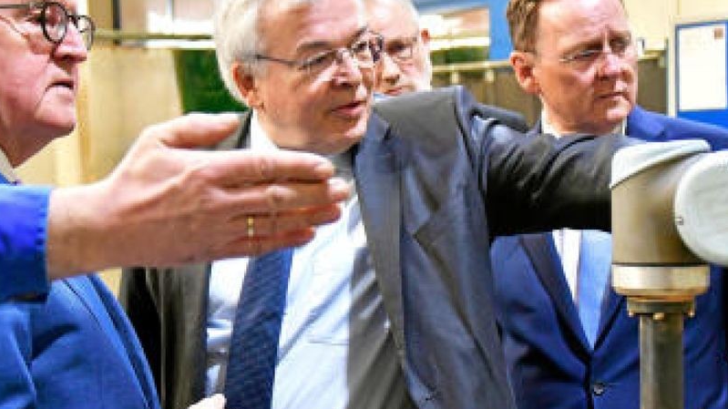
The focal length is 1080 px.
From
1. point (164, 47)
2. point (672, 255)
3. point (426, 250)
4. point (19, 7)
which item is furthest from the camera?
point (164, 47)

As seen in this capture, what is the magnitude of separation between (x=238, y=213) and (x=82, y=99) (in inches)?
142

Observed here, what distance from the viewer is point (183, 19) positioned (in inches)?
260

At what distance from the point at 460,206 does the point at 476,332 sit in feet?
0.57

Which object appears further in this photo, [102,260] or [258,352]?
[258,352]

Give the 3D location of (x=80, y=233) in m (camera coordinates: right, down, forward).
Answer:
(-0.17, 0.02, 0.65)

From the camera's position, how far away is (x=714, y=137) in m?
1.73

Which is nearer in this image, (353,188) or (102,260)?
(102,260)

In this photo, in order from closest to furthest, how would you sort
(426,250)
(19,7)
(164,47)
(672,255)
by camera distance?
1. (672,255)
2. (19,7)
3. (426,250)
4. (164,47)

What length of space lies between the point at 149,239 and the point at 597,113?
4.79 ft

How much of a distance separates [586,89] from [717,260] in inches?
56.3

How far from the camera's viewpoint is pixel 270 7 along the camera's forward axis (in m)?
1.64

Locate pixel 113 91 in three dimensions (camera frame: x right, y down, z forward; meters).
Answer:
(-0.94, -0.42, 4.04)

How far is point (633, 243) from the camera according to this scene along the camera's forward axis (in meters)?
0.65

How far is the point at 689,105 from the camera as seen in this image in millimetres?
3148

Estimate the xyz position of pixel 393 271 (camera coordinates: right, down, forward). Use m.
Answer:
(0.04, 0.09, 1.46)

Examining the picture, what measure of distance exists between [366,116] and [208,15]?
16.9 ft

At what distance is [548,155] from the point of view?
1415 mm

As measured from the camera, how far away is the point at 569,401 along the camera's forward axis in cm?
171

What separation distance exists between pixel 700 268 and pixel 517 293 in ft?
3.67

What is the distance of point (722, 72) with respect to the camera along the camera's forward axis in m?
3.06

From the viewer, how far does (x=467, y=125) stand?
5.11 ft

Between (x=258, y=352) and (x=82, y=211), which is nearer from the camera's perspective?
(x=82, y=211)
